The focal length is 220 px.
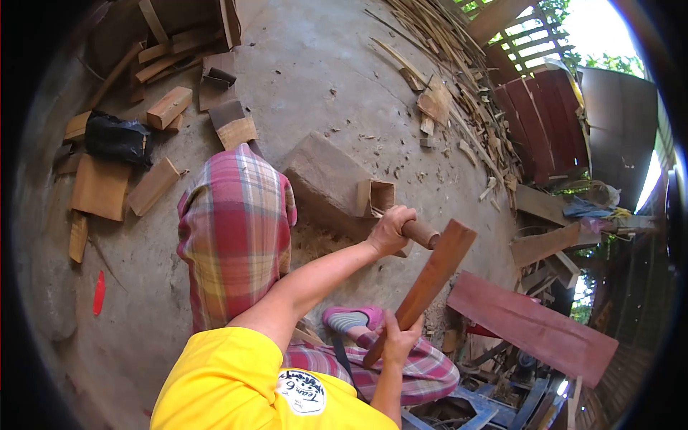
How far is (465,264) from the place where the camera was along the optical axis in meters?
1.141

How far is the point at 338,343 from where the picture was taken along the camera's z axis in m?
0.460

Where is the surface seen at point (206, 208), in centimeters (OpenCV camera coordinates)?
(-12.2, -1.0, 15.9)

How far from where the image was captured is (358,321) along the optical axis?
650 millimetres

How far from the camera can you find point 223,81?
0.483 m

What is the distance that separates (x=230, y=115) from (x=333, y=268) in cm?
51.9

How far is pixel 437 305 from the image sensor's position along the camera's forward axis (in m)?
1.016

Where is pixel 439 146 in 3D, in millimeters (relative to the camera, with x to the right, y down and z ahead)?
(464, -378, 1004)

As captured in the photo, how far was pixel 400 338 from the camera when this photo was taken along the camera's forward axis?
345 millimetres

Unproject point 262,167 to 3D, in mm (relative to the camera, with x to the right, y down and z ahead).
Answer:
(-80, -49, 188)

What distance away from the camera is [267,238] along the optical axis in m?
0.200

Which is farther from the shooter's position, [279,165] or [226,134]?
[279,165]

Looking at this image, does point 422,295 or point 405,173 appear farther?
point 405,173

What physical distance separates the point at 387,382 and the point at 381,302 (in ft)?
1.619

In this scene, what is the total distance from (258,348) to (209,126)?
0.612m

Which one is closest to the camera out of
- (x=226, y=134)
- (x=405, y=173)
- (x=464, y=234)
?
(x=464, y=234)

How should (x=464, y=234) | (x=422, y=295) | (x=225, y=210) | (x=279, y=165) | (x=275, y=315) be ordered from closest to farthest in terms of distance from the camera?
(x=225, y=210)
(x=275, y=315)
(x=464, y=234)
(x=422, y=295)
(x=279, y=165)

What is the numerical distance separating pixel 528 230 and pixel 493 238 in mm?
1206

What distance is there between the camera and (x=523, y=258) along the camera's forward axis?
1753 millimetres

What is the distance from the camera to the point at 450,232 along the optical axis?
314 millimetres

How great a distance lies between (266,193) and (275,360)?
0.535 feet

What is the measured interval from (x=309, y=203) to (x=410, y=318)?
1.397ft

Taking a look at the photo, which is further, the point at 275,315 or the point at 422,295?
the point at 422,295
